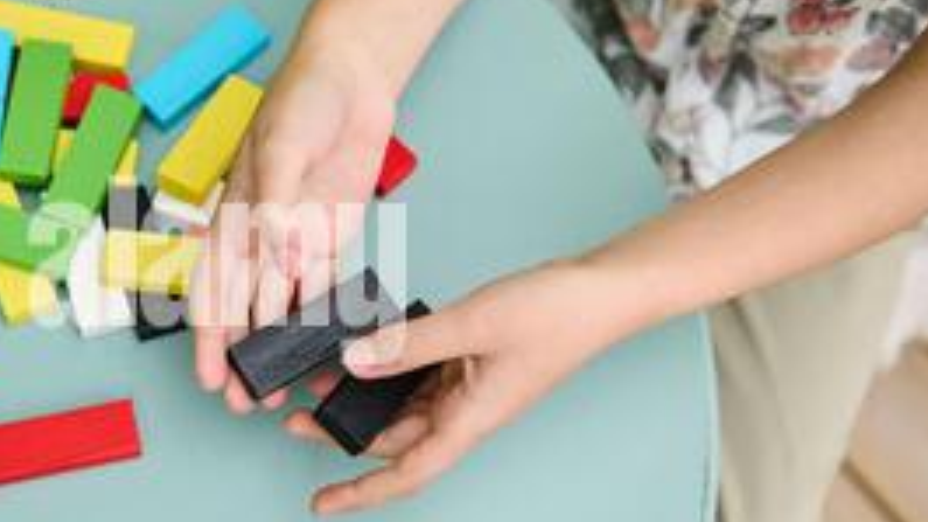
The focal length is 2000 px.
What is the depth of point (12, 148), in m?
0.87
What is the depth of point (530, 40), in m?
0.91
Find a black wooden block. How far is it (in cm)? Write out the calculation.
Position in the image: (309, 334)
Endpoints: (239, 376), (383, 292)
Apparent span = √((383 − 239)² + (376 − 292)²) = 167 px
Physical span ≈ 6.9 cm
Distance = focal length × physical span ÷ apparent span = 2000 × 6.9 ÷ 167 = 82.6 cm
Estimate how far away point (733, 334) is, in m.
1.07
